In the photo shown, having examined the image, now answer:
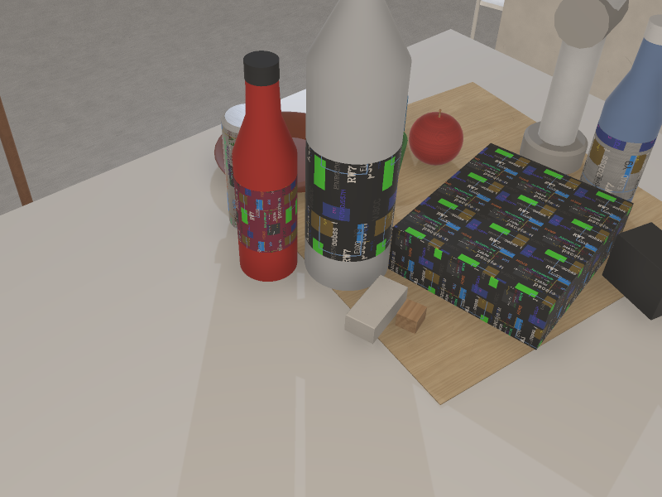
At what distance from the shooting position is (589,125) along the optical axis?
97.5 cm

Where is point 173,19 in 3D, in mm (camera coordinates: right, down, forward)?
(-630, -914, 2892)

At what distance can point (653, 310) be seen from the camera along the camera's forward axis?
2.305 feet

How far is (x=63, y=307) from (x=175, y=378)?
0.147 metres

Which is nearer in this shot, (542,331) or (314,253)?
(542,331)

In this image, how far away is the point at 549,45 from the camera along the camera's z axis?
1.235m

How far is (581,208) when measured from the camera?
74.5cm

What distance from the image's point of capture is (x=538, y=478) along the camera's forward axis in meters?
0.580

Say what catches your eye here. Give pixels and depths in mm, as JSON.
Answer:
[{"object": "bottle", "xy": [265, 176], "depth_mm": 647}]

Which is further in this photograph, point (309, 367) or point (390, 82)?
point (309, 367)

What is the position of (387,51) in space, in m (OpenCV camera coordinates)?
(0.045, -0.155, 0.572)

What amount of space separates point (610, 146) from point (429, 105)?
307mm

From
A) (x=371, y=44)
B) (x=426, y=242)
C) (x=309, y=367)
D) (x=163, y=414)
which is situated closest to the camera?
(x=371, y=44)

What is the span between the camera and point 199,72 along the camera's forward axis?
8.471 feet

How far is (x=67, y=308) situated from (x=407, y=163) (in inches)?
17.00

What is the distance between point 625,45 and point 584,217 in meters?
0.530

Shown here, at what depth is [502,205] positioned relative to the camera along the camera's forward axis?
2.443ft

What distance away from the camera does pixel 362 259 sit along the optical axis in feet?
2.300
